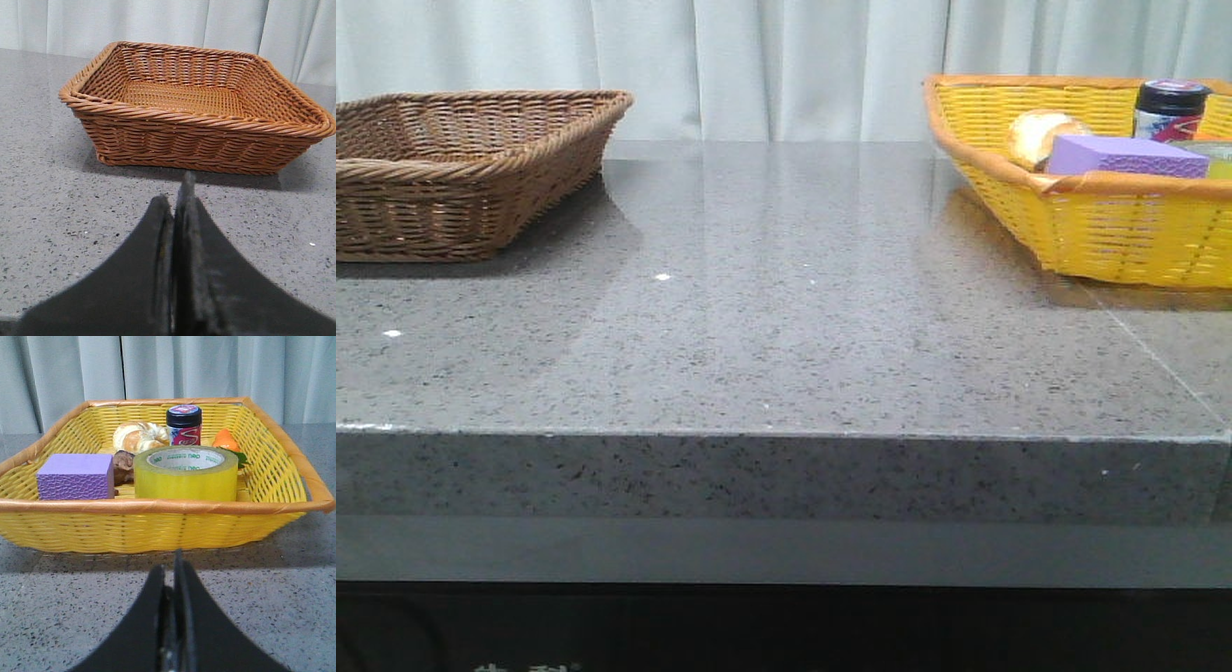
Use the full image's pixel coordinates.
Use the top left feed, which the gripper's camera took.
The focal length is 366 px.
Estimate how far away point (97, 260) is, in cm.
22.7
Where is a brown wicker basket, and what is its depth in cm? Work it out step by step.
Location: (193, 129)
Edge pixels: (60, 99), (333, 118)
Apparent span = √((333 - 60)² + (118 - 99)²) = 274 px
Real span ≈ 23.9 cm
Distance = focal length · real span / apparent span = 366 · 23.9 / 274 = 31.9 cm
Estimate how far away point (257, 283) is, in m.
0.067
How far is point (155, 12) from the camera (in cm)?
73.2
